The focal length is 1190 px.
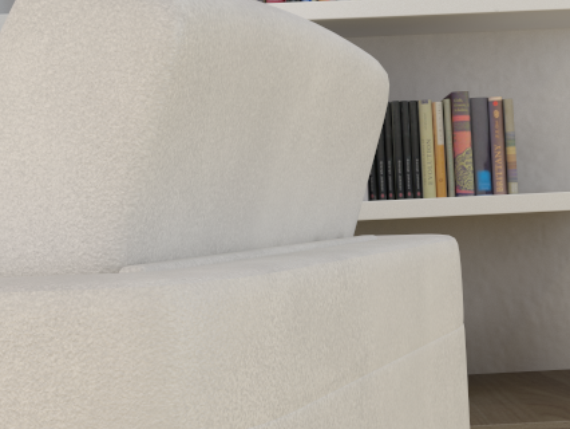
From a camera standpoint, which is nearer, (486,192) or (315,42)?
(315,42)

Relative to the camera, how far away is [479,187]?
276 centimetres

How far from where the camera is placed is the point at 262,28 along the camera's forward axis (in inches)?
43.6

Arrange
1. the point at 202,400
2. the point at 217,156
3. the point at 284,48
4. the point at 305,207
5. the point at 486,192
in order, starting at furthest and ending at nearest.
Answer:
the point at 486,192 > the point at 305,207 > the point at 284,48 > the point at 217,156 > the point at 202,400

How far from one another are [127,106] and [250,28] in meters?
0.17

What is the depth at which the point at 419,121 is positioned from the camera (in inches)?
109

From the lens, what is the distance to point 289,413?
3.08 ft

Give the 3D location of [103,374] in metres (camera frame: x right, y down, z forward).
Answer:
(-0.12, 0.11, 0.83)

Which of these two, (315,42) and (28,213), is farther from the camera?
(315,42)

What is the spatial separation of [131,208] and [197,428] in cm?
21

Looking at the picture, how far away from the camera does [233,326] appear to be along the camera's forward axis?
0.87 m

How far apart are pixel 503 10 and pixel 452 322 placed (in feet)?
4.63

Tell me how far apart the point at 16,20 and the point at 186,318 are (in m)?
0.32

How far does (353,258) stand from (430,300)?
261 millimetres

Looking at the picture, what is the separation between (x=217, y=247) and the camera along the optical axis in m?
1.14

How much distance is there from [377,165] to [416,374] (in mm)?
1506

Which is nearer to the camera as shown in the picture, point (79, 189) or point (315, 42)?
point (79, 189)

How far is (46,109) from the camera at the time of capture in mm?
987

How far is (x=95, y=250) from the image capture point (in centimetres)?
97

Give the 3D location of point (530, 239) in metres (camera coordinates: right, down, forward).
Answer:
(0.66, 0.07, 3.15)

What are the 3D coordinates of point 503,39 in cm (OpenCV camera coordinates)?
(59, -47, 315)

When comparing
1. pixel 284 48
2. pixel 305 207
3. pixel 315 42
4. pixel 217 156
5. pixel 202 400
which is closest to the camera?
pixel 202 400

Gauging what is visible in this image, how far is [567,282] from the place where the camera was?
3.15 meters
